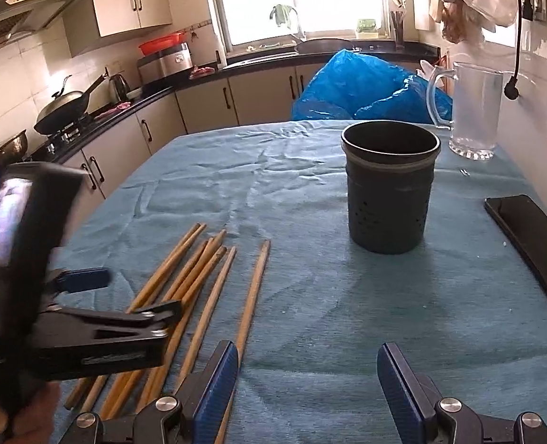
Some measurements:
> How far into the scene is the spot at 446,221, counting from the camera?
0.267 metres.
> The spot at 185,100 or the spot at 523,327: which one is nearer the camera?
The spot at 523,327.
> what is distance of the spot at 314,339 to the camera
0.193 metres.
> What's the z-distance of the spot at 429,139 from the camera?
0.214 metres.
